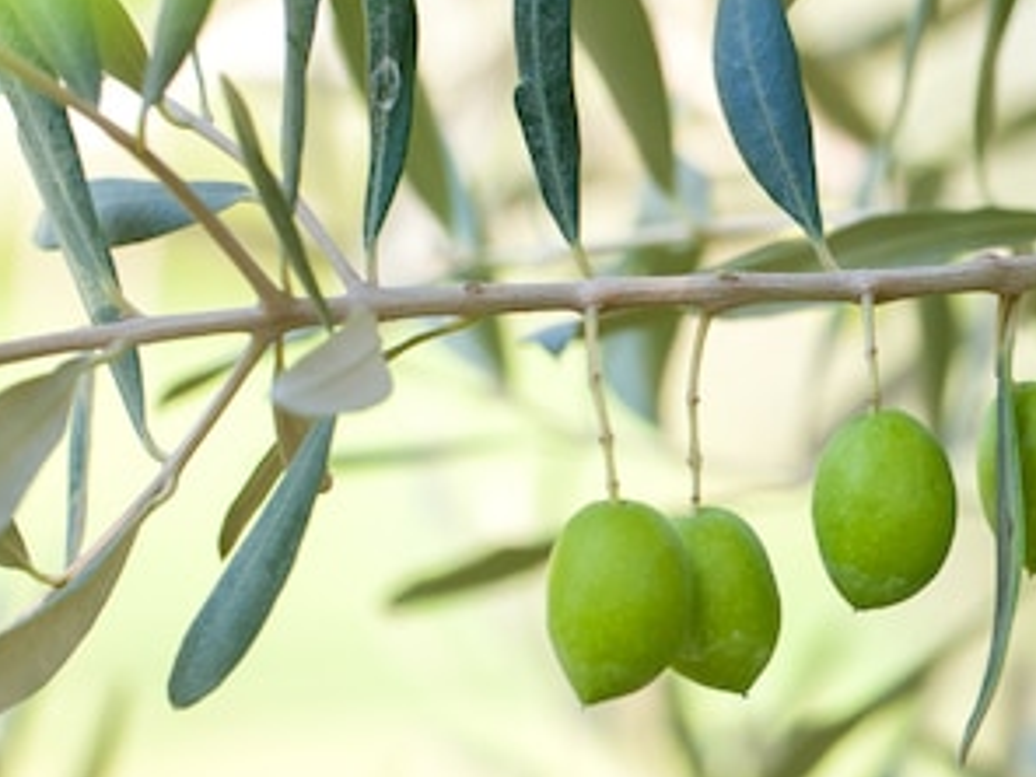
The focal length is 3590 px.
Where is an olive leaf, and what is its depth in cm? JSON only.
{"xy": [547, 29], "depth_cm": 41.6}
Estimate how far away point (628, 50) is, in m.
0.497
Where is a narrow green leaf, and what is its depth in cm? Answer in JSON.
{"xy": [68, 208], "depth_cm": 41.5}
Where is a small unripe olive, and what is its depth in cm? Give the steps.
Pixel: (883, 509)
Edges: (876, 607), (887, 411)
Apparent span = sqrt((887 - 876)^2 + (607 - 411)^2) = 196 px
Physical span: about 2.1 cm
Distance = focal length * physical span / apparent span = 3590 * 2.1 / 196 = 38.5 cm
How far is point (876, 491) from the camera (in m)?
0.387
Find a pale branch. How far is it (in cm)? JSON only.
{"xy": [824, 281], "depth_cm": 39.4}
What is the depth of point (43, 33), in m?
0.402
